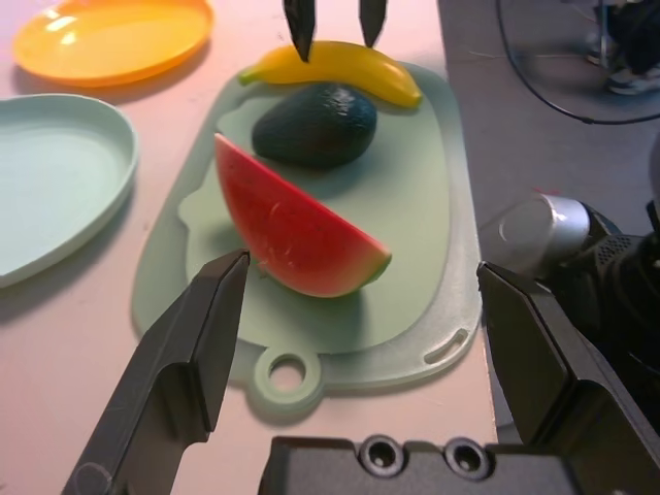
Operator: What's the extra depth of point (358,174) beyond the watermelon located at (294,232)?
1: 9.3 centimeters 2: 43.8 centimeters 3: 15.5 centimeters 4: 26.1 centimeters
Robot: 1
Operator: Which is the closer of the two, point (197,461) or point (90,339)?
1: point (90,339) 2: point (197,461)
Robot: 2
Operator: Does the gap between the lens and point (174,38) exceed 20 centimeters?
1: Yes 2: No
Robot: 1
Operator: Looking at this photo, what's the depth of point (560,157)?
1: 70.9 centimeters 2: 32.4 centimeters 3: 155.3 centimeters
Robot: 3
